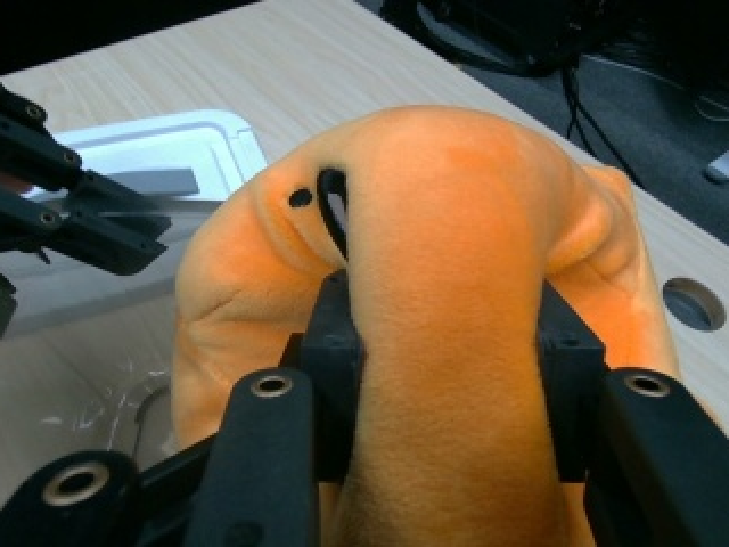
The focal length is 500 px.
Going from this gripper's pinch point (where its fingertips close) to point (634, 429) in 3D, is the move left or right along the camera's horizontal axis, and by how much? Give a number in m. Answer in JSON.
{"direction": "right", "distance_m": 0.020}

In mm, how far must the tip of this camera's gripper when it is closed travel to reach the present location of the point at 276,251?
36

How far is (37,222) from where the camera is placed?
0.625 ft

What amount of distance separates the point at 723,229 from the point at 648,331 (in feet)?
5.016

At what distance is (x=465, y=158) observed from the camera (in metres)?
0.086

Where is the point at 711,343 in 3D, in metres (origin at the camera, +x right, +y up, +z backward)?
(0.257, -0.052, -0.352)

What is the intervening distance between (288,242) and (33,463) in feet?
0.824

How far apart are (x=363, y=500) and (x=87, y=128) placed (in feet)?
1.453

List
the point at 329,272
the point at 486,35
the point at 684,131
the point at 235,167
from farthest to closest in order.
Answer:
the point at 486,35 > the point at 684,131 > the point at 235,167 > the point at 329,272

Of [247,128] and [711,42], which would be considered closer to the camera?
[247,128]

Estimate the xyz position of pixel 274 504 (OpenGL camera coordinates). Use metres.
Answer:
(-0.009, -0.024, -0.052)

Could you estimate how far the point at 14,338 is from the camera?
31.4 cm

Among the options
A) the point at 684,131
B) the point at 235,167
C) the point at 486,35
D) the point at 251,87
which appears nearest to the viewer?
the point at 235,167

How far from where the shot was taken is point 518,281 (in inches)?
3.16

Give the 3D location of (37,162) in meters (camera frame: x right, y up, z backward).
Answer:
(-0.137, 0.046, -0.213)

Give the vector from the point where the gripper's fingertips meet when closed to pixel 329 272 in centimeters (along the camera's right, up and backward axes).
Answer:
(-2.2, 0.7, -0.4)

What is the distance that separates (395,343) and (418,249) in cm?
1.5

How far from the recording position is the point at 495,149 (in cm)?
8.8

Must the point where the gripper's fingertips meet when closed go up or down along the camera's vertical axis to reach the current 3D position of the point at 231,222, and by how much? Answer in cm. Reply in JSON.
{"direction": "up", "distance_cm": 1.9}

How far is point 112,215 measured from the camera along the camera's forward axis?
0.217 meters

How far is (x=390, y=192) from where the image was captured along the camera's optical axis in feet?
0.274

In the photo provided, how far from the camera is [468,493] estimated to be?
73 mm

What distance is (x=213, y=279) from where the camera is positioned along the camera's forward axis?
4.53 inches

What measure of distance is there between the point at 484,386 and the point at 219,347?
0.069 meters

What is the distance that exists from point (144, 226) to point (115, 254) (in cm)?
1.7

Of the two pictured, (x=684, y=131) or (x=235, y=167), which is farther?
(x=684, y=131)

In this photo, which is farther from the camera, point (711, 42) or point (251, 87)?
point (711, 42)
